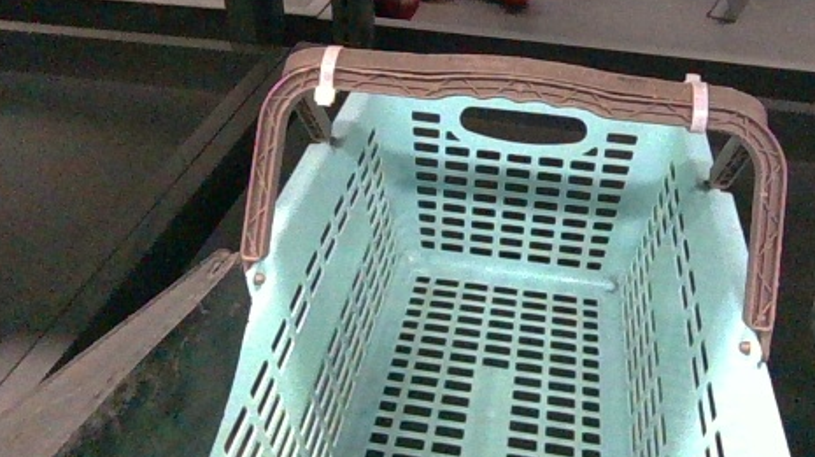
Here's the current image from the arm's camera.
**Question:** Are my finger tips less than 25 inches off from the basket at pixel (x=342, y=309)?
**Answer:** Yes

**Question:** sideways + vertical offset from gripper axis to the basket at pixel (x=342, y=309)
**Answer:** Left 3.7 inches, then down 11.6 inches

